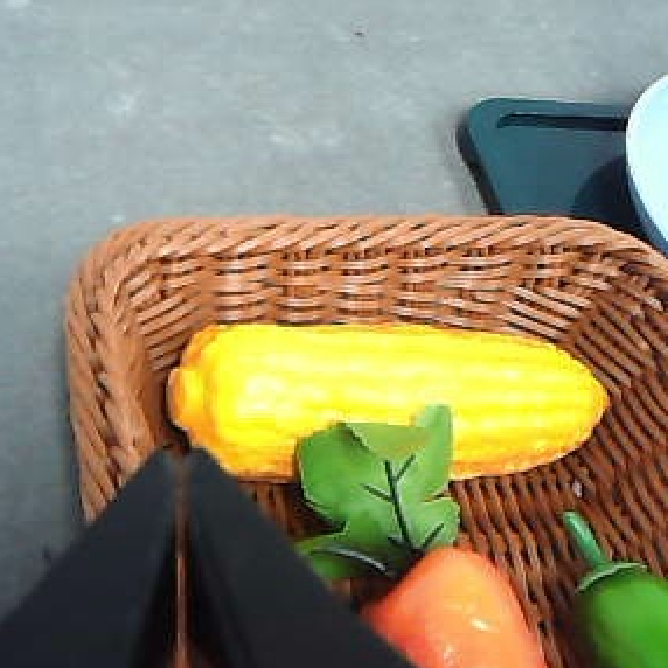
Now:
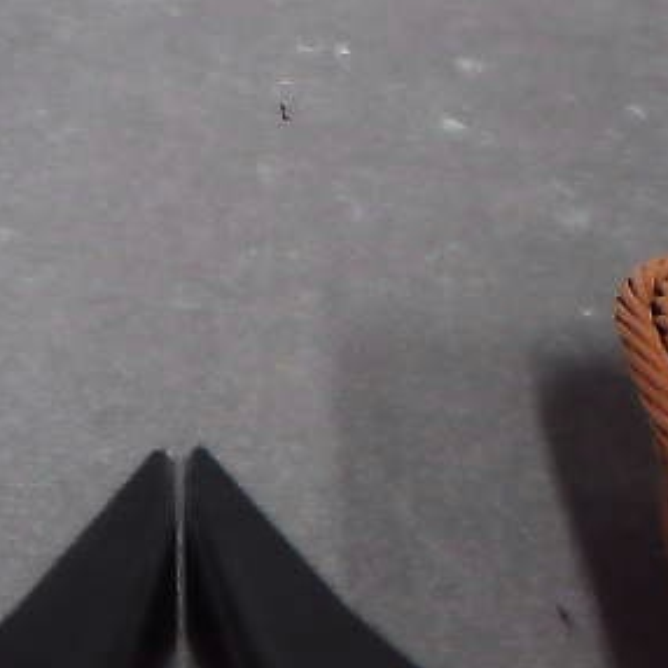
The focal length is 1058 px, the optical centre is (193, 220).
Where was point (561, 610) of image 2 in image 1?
[46, 552]
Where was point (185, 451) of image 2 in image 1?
out of view
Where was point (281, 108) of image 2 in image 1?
out of view
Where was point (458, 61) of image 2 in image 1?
out of view
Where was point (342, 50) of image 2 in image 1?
out of view
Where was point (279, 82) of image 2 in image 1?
out of view
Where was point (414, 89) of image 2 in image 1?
out of view
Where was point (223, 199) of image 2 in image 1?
out of view
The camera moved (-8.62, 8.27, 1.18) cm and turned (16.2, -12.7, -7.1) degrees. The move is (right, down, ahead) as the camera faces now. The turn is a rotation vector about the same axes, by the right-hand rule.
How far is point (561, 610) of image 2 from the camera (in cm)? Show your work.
Same point in image 1: (46, 552)
Lens distortion: small
Corrected for the turn = (46, 552) rotated by (-16.2, 12.7, 7.1) degrees = (213, 908)
Disparity in x = 213 - 561 = -348 px
Pixels from centre = 213 - 193 = 20 px
Depth = (focal length · move right - pixels from centre · move ahead) / disparity = (1058 · (-8.62) - 20 · 1.18) / (-348) = (-9119.96 - 23.6) / (-348) = -9143.56 / (-348) = 26.3 cm
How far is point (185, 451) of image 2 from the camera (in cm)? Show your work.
Same point in image 1: out of view, so can't triangulate
Depth ≈ 29.9 cm
